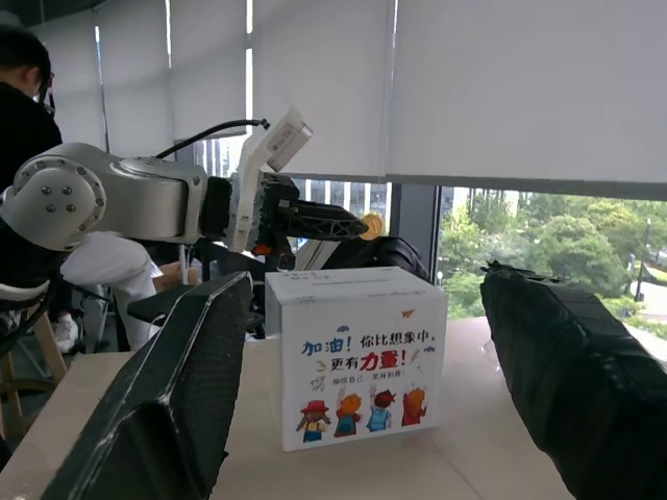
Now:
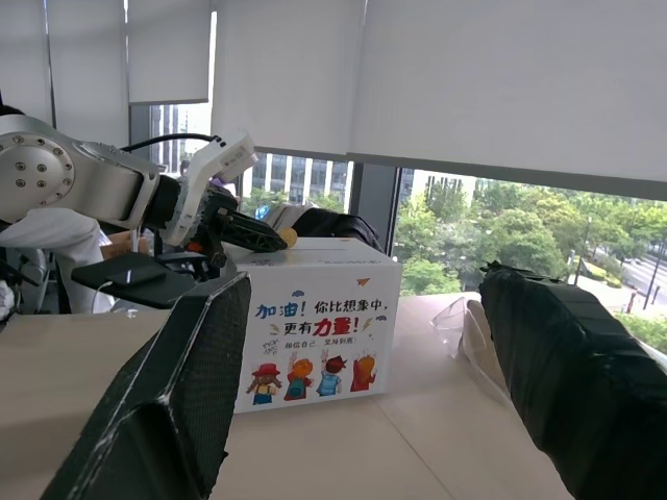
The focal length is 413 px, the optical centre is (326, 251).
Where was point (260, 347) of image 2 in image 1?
[308, 384]
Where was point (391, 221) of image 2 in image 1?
[433, 239]
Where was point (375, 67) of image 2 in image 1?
[407, 87]
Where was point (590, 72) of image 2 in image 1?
[636, 74]
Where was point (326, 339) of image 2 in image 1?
[374, 373]
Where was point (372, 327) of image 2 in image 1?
[420, 359]
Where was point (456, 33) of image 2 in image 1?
[488, 48]
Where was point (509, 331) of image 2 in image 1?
on the gripper
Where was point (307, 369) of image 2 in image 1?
[356, 404]
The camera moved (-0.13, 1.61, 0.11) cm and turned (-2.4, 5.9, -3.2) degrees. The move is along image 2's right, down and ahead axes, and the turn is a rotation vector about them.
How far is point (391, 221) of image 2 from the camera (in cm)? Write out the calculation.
Match in image 1: (433, 239)
Lens distortion: small
Without the rotation = (433, 239) rotated by (2.4, -5.9, 3.2) degrees = (390, 227)
Parallax in y = 227 - 221 = 6 px, too small to triangulate
Depth ≈ 117.0 cm
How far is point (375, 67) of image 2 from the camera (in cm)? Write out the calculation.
Match in image 1: (407, 87)
Lens distortion: small
Without the rotation = (407, 87) rotated by (2.4, -5.9, 3.2) degrees = (374, 73)
Parallax in y = 73 - 67 = 6 px, too small to triangulate
Depth ≈ 96.9 cm
